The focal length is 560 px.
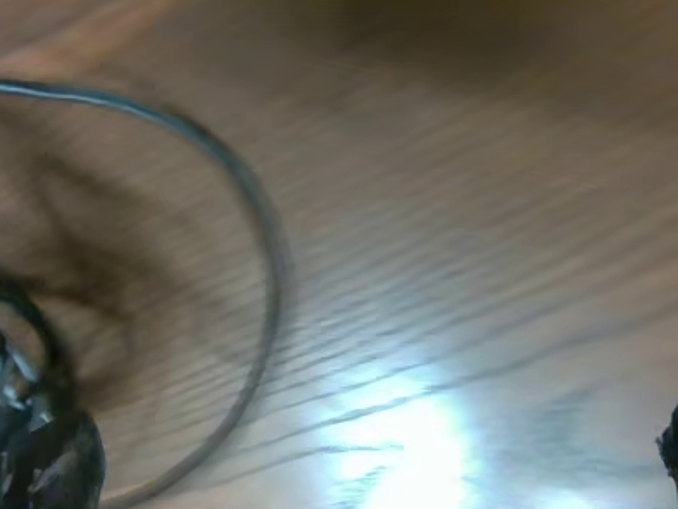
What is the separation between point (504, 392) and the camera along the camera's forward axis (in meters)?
0.20

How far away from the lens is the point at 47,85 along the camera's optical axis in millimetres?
215

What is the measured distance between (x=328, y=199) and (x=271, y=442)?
10.0 centimetres

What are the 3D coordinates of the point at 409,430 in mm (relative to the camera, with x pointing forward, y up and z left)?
(213, -67, -27)

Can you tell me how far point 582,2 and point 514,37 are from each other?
0.02 meters

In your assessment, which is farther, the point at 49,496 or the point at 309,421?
the point at 309,421

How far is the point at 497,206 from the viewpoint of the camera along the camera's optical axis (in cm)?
19.3

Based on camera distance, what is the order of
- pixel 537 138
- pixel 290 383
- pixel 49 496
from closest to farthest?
1. pixel 49 496
2. pixel 537 138
3. pixel 290 383

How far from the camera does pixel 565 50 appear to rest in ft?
0.59

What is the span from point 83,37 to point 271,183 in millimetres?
87

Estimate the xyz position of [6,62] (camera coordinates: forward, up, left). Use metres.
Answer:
(0.217, 0.072, 0.125)

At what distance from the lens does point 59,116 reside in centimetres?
21.6

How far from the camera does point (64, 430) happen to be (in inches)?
3.46

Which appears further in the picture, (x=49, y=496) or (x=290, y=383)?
(x=290, y=383)

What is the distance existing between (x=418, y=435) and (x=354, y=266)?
70mm

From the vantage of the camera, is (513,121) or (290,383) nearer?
(513,121)

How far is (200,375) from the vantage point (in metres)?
0.23

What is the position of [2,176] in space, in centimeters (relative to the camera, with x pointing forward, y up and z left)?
(22.5, 3.0, 13.1)

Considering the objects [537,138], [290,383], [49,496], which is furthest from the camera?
[290,383]

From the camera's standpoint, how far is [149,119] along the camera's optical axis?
0.21m

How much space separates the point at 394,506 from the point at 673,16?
0.661 feet

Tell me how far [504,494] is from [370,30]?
0.18m

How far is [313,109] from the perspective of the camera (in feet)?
0.65
